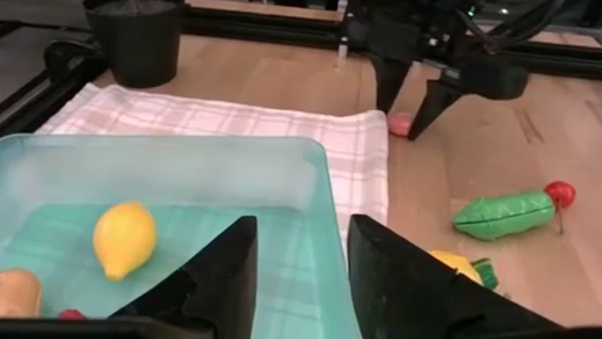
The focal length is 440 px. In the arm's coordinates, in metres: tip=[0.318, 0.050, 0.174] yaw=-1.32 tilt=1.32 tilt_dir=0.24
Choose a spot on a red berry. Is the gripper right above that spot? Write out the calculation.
Red berry: pixel (559, 190)
Spot straight below the gripper: below the picture
Offset right in the picture: about 0.249 m
Offset up in the picture: about 0.219 m
Picture right, in the arm's axes = (cos(yaw), sin(yaw)) = (cos(-1.32), sin(-1.32)) = (0.248, -0.969)
Picture up, in the arm's axes = (-sin(yaw), cos(yaw)) = (0.969, 0.248)
Move = offset right * picture right + offset up * picture up = 0.249 * (0.248, -0.969) + 0.219 * (0.969, 0.248) = (0.274, -0.187) m
Goal = tip + move = (0.318, 0.050) + (0.274, -0.187) = (0.592, -0.137) m
Distance to move = sqrt(0.274^2 + (-0.187)^2) = 0.332 m
Lined up (within 0.02 m)? 0.332 >= 0.02, so no
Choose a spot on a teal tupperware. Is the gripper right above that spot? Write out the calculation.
Teal tupperware: pixel (12, 220)
Spot straight below the gripper: below the picture
Offset right in the picture: about -0.205 m
Offset up in the picture: about 0.182 m
Picture right, in the arm's axes = (cos(yaw), sin(yaw)) = (cos(-1.32), sin(-1.32)) = (0.248, -0.969)
Picture up, in the arm's axes = (-sin(yaw), cos(yaw)) = (0.969, 0.248)
Move = offset right * picture right + offset up * picture up = -0.205 * (0.248, -0.969) + 0.182 * (0.969, 0.248) = (0.126, 0.244) m
Goal = tip + move = (0.318, 0.050) + (0.126, 0.244) = (0.444, 0.294) m
Distance to move = sqrt(0.126^2 + 0.244^2) = 0.275 m
Lined up (within 0.02 m)? 0.275 >= 0.02, so no
